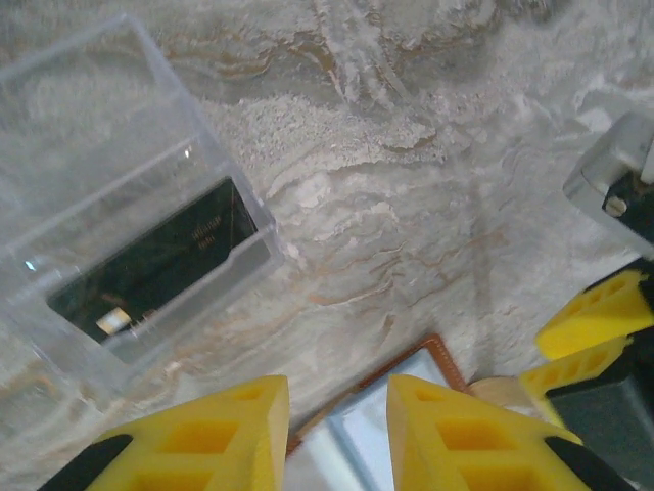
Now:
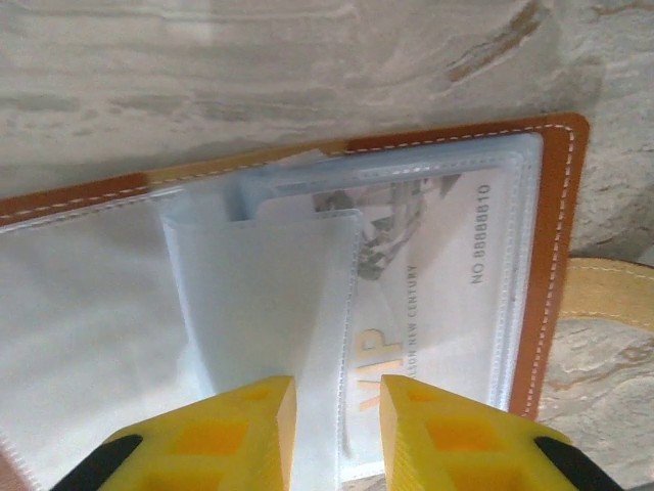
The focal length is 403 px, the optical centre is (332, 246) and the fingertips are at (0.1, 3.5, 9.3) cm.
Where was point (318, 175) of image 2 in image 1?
[355, 404]
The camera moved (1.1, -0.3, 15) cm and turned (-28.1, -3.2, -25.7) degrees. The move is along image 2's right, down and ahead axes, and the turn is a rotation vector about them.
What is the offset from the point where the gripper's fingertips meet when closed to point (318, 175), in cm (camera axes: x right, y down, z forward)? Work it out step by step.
Same point in image 1: (355, 404)
Lens distortion: too large to triangulate
Depth ≈ 8.5 cm
Right of the camera = (x - centre x) × depth / focal length = (318 - 332) × 8.5 / 403 = -0.3 cm
Down from the camera = (y - centre y) × depth / focal length = (175 - 246) × 8.5 / 403 = -1.5 cm
From the fingertips = (right, down, depth) - fingertips = (-0.3, -1.5, 8.5) - (0.1, 3.5, 9.3) = (-0.4, -5.0, -0.8) cm
Between the fingers? no
